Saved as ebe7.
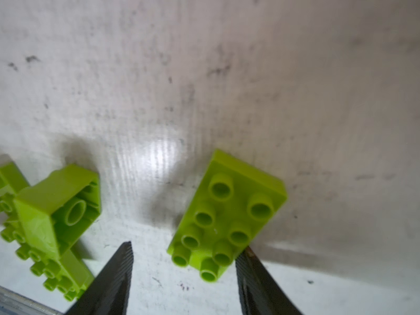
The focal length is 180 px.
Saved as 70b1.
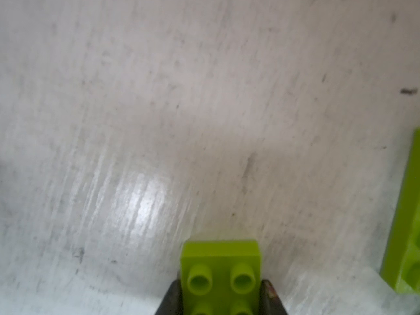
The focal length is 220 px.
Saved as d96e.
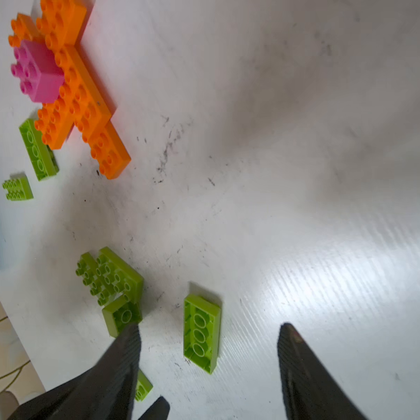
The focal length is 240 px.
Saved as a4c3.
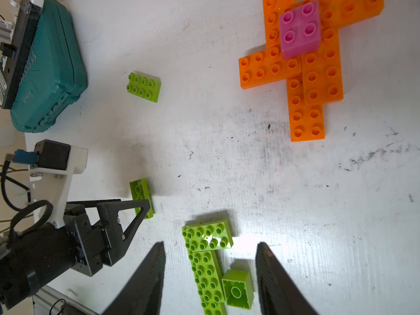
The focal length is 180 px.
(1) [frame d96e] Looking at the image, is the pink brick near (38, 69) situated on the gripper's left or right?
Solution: left
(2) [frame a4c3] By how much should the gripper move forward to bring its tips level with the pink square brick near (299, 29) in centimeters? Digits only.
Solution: 13.4
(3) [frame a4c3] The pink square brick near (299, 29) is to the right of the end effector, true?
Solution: yep
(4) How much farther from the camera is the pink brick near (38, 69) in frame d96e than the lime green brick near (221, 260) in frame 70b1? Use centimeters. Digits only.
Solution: 9.8
